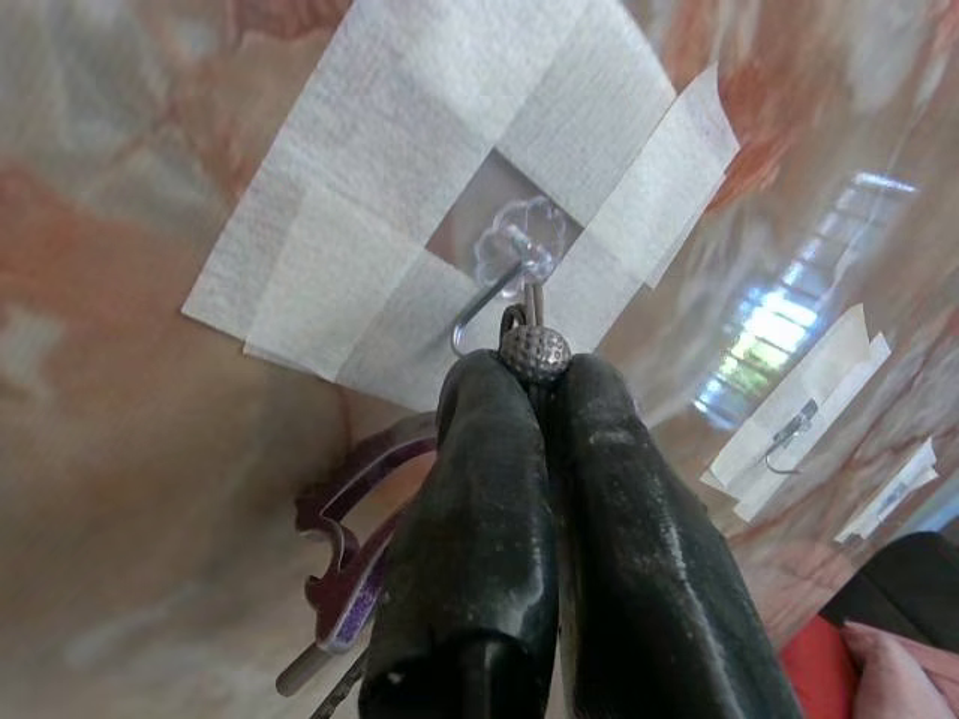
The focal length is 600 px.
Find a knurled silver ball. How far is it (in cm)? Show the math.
Pixel: (534, 351)
Opposite edges: (499, 354), (570, 354)
Apparent size = 570 - 499 = 71 px
Actual size ≈ 1.4 cm
Depth = focal length × actual size / apparent size = 600 × 1.4 / 71 = 11.8 cm
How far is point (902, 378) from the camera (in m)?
0.325
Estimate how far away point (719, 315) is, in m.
0.183
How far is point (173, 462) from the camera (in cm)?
10.9
